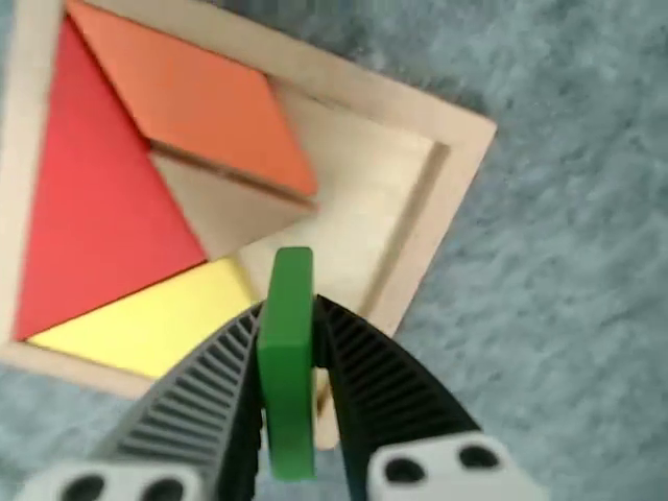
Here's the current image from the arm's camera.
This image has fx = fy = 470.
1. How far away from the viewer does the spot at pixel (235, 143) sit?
121 millimetres.
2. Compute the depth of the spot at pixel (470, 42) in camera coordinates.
117 millimetres.
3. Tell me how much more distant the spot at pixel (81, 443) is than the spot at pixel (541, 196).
49 millimetres.
